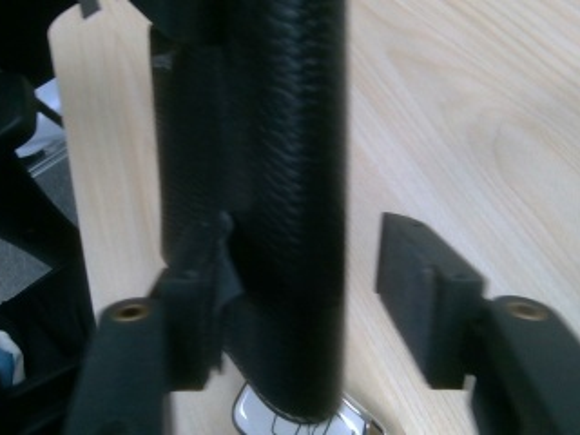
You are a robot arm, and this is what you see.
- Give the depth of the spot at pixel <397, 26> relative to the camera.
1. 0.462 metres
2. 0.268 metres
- 2. 0.268 metres
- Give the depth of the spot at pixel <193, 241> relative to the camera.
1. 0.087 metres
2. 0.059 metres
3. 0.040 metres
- 1. 0.087 metres
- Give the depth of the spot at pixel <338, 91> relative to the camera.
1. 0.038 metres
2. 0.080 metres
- 2. 0.080 metres
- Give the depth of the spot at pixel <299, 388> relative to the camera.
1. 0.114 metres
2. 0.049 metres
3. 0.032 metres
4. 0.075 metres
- 1. 0.114 metres
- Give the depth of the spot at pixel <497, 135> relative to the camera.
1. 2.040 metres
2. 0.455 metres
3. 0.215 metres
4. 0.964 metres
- 3. 0.215 metres
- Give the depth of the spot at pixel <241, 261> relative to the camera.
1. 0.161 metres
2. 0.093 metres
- 2. 0.093 metres
